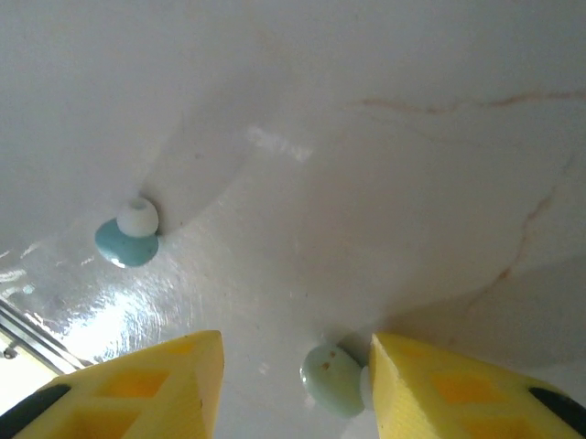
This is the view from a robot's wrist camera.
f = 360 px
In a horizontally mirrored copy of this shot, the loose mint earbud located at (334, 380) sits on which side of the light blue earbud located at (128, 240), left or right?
left
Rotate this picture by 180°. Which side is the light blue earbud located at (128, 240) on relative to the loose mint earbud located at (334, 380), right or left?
right
